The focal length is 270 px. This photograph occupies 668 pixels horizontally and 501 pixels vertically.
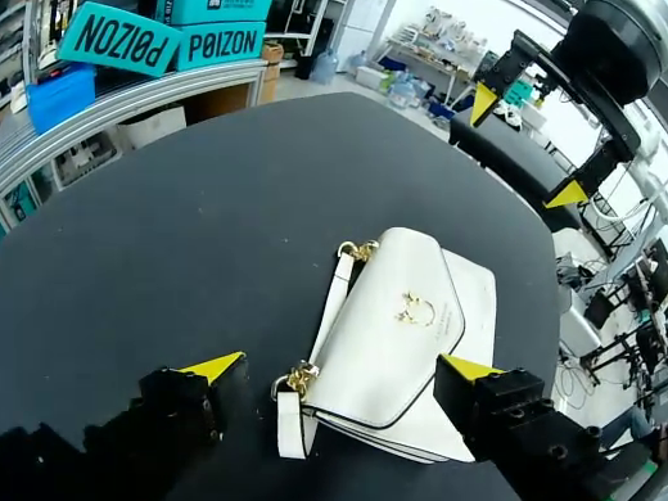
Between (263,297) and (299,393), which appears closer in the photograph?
(299,393)

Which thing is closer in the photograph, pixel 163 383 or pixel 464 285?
pixel 163 383

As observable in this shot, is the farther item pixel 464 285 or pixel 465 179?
pixel 465 179

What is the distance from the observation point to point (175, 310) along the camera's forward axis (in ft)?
0.686

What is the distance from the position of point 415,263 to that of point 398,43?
4.987 metres

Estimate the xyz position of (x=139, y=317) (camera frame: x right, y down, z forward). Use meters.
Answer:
(-0.174, 0.057, 0.192)

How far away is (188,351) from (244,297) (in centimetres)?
7.3

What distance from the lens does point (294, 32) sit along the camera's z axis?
2619 millimetres

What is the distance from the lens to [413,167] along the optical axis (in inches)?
19.35

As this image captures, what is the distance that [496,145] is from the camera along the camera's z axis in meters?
0.867

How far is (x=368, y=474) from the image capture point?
6.46 inches

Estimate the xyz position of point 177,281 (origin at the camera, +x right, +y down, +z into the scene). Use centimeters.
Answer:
(-14.8, 2.8, 22.6)

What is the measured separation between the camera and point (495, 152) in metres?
0.867

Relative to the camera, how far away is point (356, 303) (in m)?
0.210

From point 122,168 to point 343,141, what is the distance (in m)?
0.382

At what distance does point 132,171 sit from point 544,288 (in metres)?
0.701

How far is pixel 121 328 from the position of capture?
18.0 centimetres
